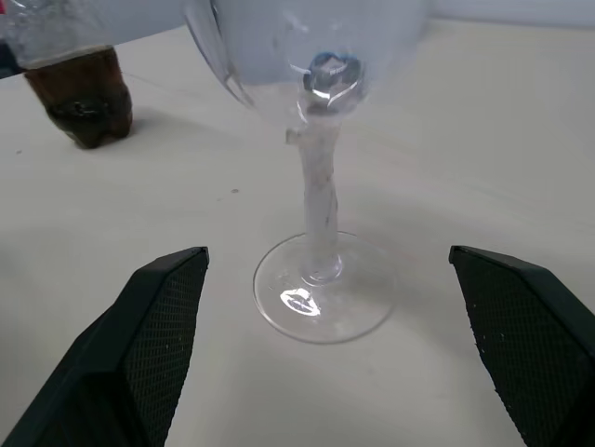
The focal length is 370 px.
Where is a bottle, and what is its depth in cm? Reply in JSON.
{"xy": [65, 55], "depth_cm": 28.7}
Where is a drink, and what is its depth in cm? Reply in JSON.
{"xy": [79, 86], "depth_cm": 29.8}
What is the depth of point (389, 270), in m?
0.191
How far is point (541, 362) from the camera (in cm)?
6.6
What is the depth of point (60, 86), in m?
0.293
